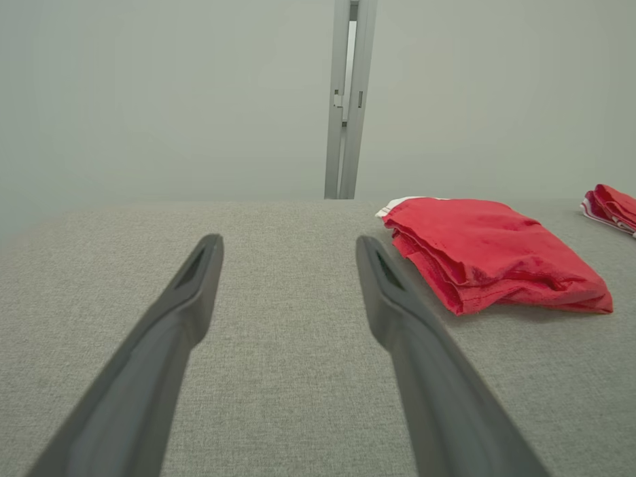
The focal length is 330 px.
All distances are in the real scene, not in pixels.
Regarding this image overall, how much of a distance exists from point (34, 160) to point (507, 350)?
0.983 m

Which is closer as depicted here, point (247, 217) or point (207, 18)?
point (247, 217)

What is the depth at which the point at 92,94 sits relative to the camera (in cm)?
66.6

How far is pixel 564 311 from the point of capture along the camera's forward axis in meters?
0.316

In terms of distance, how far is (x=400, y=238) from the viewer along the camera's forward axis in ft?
1.113

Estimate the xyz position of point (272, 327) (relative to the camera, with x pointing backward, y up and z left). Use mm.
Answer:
(-274, -74, 37)

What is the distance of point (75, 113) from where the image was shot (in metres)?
0.679

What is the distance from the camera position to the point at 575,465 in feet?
0.693

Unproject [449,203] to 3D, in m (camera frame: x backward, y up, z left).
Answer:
(-0.380, 0.039, -0.144)

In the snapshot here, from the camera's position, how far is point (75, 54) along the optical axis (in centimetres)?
62.4

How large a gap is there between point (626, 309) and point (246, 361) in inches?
13.65

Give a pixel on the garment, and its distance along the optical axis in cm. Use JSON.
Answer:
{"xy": [489, 253], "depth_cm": 31.0}

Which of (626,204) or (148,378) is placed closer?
(148,378)

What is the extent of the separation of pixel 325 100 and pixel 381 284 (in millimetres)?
733

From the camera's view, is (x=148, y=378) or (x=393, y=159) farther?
(x=393, y=159)

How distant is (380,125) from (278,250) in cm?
53.0

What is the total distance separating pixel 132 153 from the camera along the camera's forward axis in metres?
0.742

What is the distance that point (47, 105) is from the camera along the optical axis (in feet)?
2.171
